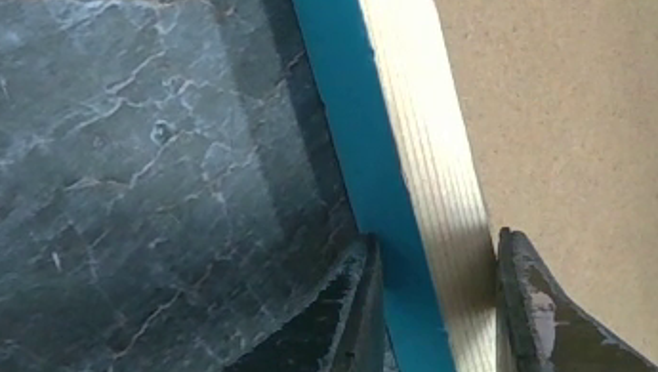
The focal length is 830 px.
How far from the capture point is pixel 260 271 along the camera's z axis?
14.3 cm

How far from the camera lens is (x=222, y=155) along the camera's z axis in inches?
5.40

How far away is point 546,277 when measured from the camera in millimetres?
112

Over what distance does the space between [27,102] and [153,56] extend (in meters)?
0.019

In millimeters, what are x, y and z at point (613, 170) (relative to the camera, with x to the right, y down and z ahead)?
(62, -3, 173)

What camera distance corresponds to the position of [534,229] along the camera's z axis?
0.534ft

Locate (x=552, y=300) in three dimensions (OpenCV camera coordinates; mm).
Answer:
(29, 15, 105)

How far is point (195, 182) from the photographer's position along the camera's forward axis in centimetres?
13.5

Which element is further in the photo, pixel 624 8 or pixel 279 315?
pixel 624 8

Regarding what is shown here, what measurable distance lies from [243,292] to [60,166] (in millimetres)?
36

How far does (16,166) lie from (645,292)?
0.445 feet

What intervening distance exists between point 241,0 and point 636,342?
4.67 inches

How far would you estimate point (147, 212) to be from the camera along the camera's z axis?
132 millimetres

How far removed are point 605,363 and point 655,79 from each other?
0.113 m

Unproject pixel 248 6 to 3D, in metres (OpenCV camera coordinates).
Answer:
(-0.013, -0.029, 0.136)

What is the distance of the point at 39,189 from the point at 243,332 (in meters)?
0.041

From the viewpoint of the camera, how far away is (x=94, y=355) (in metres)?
0.131

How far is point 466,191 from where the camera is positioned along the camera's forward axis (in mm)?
142

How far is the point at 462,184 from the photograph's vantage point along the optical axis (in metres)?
0.141

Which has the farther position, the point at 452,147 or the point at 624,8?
the point at 624,8

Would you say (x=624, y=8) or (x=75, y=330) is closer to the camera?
(x=75, y=330)
